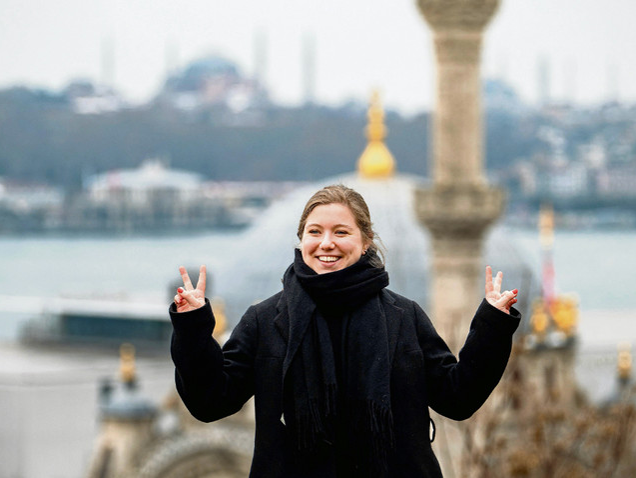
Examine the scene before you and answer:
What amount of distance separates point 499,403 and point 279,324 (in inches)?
808

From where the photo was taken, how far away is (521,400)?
83.5 ft

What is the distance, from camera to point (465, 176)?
2581 centimetres

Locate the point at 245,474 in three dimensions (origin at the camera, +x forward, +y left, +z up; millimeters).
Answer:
(28904, 1223, -3946)

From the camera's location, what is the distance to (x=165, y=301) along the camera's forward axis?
6946 centimetres

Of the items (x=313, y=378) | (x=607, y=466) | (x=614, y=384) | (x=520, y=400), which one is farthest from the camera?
(x=614, y=384)

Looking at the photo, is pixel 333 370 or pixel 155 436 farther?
pixel 155 436

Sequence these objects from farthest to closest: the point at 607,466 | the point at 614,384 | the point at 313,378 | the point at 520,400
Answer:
the point at 614,384 → the point at 607,466 → the point at 520,400 → the point at 313,378

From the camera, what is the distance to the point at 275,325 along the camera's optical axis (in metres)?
5.24

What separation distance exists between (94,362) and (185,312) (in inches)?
2390

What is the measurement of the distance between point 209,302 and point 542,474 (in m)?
18.9

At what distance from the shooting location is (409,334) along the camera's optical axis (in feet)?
17.3

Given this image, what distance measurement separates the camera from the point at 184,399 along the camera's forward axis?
5.06 meters

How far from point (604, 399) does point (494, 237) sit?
6.57 metres

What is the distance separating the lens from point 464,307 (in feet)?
83.5

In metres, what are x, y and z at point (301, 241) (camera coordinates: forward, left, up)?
(5.36, 0.05, -0.01)

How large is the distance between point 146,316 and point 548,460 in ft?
145

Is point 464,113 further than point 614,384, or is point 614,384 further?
point 614,384

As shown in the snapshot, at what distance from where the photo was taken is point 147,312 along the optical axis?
6521 cm

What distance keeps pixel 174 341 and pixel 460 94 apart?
68.6 feet

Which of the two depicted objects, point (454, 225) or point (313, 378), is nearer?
point (313, 378)

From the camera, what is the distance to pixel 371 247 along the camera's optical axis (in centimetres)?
530

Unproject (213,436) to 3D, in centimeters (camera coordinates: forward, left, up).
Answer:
(2983, 182, -342)
